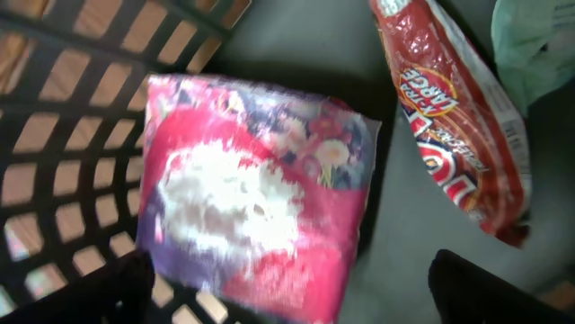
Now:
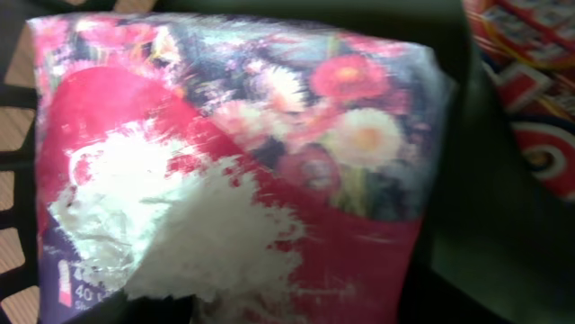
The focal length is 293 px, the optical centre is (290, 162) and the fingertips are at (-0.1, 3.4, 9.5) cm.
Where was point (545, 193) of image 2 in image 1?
[434, 181]
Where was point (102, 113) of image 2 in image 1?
[193, 133]
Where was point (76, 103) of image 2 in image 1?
[178, 127]
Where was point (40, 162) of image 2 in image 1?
[148, 157]
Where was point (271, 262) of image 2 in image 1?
[289, 209]
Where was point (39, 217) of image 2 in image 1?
[143, 188]
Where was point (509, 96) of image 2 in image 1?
[415, 129]
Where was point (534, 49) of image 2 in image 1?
[423, 107]
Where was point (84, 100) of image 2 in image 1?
[182, 125]
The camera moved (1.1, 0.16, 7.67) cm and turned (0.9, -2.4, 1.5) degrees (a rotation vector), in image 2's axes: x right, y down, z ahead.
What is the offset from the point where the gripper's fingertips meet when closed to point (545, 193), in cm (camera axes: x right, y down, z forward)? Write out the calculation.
In image 1: (434, 181)
Lens distortion: small
Without the rotation = (434, 181) rotated by (-0.9, 2.4, -1.5) degrees = (450, 182)
Shift in x = 450 - 545 = -95 px
Pixels from centre = 450 - 290 = 160 px
Depth = (focal length * move right - pixels from centre * move ahead) / shift = (293 * 1.1 - 160 * 7.67) / (-95) = (322.3 - 1227.2) / (-95) = -904.9 / (-95) = 9.5 cm
Right of the camera ≈ 8.4 cm
Down from the camera ≈ 1.0 cm
From the fingertips = (right, down, depth) - fingertips = (8.4, 1.0, 9.5) - (-0.1, 3.4, 9.5) = (8.5, -2.4, 0.0) cm
Between the fingers? no
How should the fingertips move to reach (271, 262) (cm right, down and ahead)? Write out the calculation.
In image 1: (289, 209)
Lens distortion: small
Without the rotation = (289, 209) rotated by (-0.9, 2.4, -1.5) degrees = (303, 214)
Shift in y = 214 - 262 = -48 px
Pixels from centre = 214 - 162 = 52 px
Depth = (focal length * move down - pixels from centre * move ahead) / shift = (293 * 0.16 - 52 * 7.67) / (-48) = (46.88 - 398.84) / (-48) = -351.96 / (-48) = 7.3 cm
Right of the camera = (x - centre x) * depth / focal length = (271 - 290) * 7.3 / 293 = -0.5 cm
Down from the camera = (y - centre y) * depth / focal length = (262 - 162) * 7.3 / 293 = 2.5 cm
From the fingertips = (right, down, depth) - fingertips = (-0.5, 2.5, 7.3) - (-0.1, 3.4, 9.5) = (-0.4, -0.9, -2.2) cm
Between the fingers? maybe
